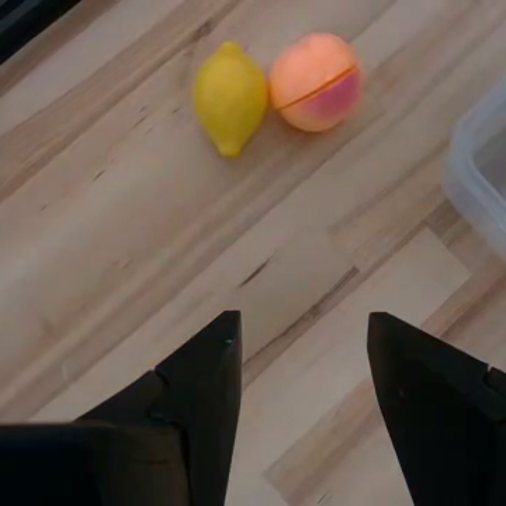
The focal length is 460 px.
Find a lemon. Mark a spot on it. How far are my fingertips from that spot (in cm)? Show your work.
Where the fingertips would meet: pixel (308, 336), depth ≈ 11.0 cm
Lemon: pixel (229, 85), depth ≈ 24.5 cm
Forward = object depth - fingertip depth = 24.5 - 11.0 = 13.5 cm
Right of the fingertips ≈ -3.0 cm
Down from the fingertips ≈ -11.2 cm
Distance = √(forward² + right² + down²) = √(13.5² + (-3.0)² + (-11.2)²) = 17.8 cm
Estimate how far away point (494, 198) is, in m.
0.219
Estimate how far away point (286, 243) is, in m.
0.278
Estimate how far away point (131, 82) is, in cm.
28.2
